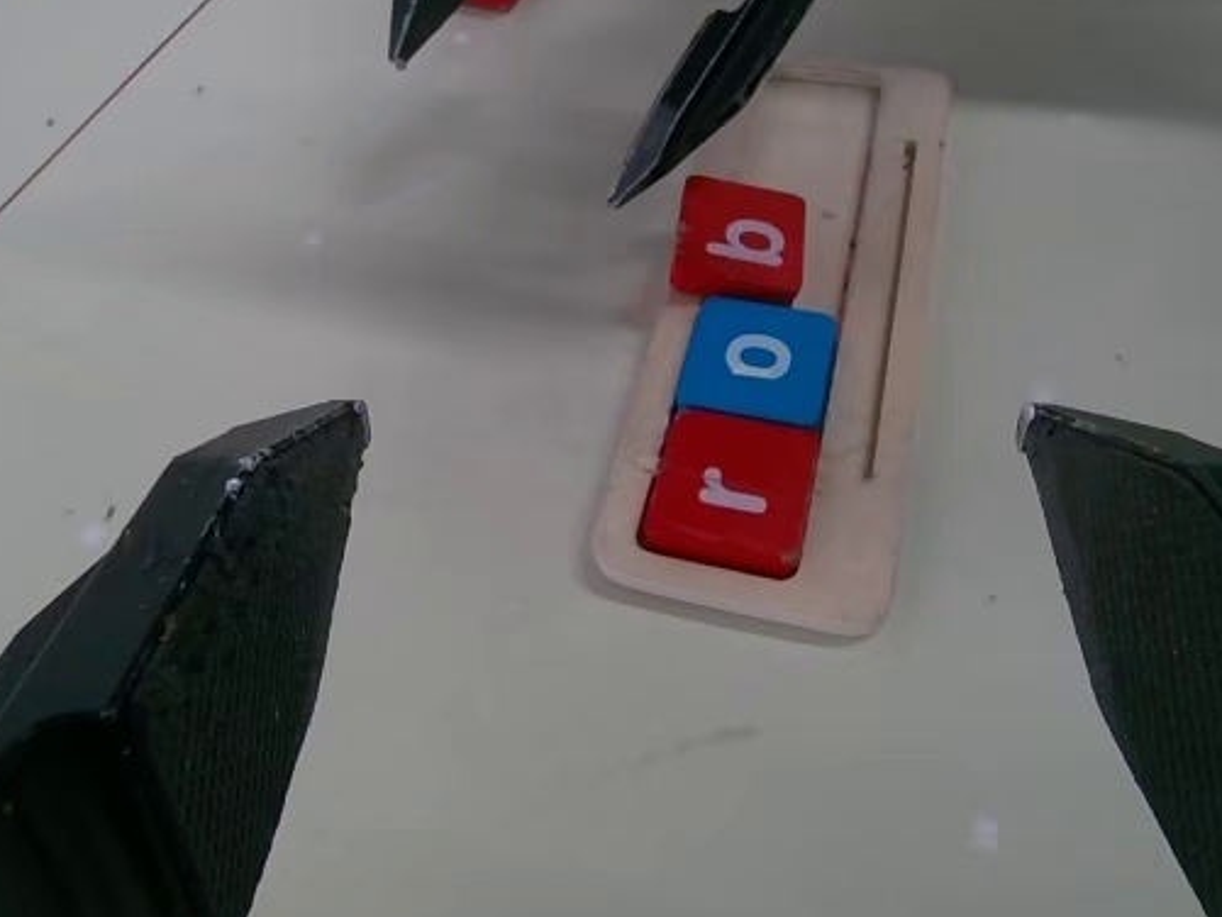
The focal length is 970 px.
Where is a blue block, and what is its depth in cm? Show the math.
Position in the image: (762, 359)
Opposite edges: (688, 350), (830, 372)
Size in pixels = sqrt((830 - 688)**2 + (372 - 350)**2) = 144 px
Physical size ~ 3.0 cm
Distance from the camera = focal length * physical size / size in pixels = 970 * 3.0 / 144 = 20.2 cm
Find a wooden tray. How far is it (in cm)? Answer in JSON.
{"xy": [847, 140], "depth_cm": 25.0}
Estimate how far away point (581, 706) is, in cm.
17.1
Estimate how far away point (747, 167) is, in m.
0.248
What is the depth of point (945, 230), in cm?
23.2
